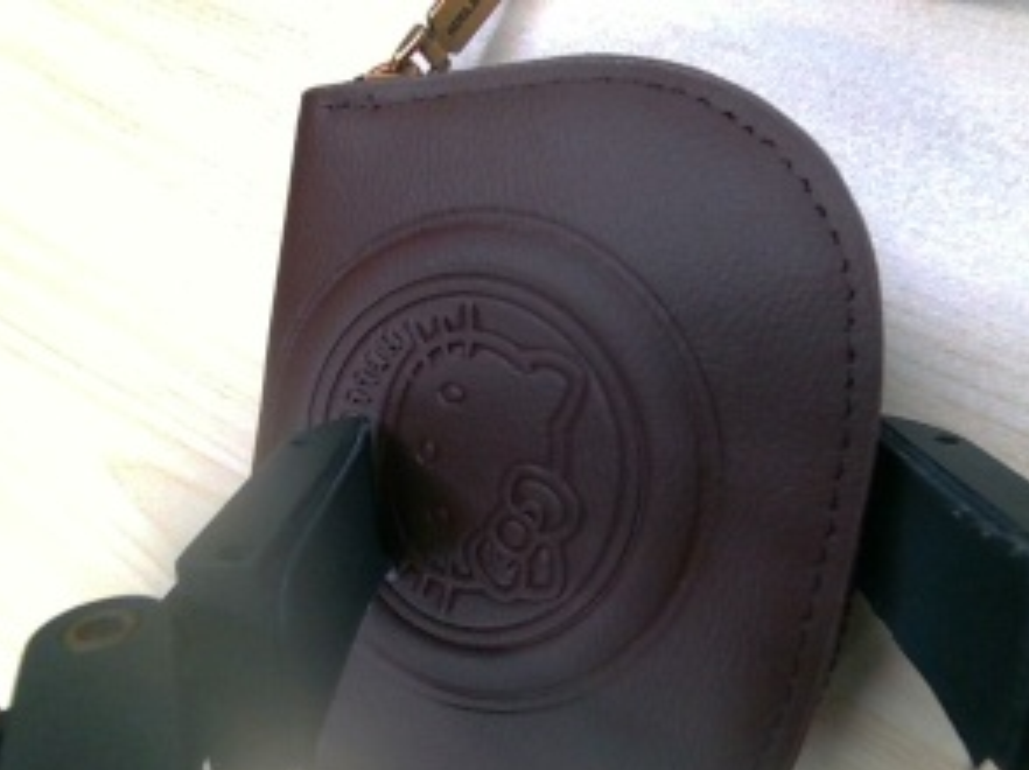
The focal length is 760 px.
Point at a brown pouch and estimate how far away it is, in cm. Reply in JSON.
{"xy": [575, 295], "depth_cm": 9.1}
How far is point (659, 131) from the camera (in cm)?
8.7
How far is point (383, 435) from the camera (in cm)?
10.2
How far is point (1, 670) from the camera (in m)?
0.176
